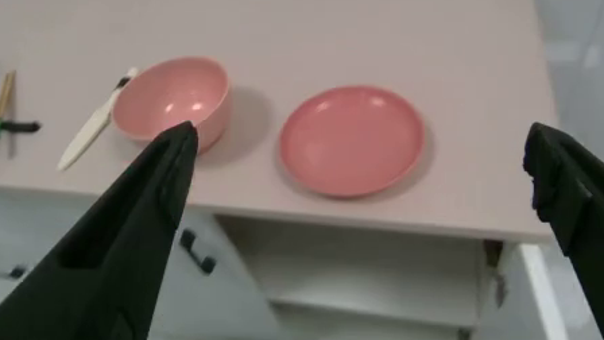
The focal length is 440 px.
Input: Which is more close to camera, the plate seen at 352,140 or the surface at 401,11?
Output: plate seen at 352,140
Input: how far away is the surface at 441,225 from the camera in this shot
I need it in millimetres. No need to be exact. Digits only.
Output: 434
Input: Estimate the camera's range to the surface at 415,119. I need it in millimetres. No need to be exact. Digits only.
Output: 502
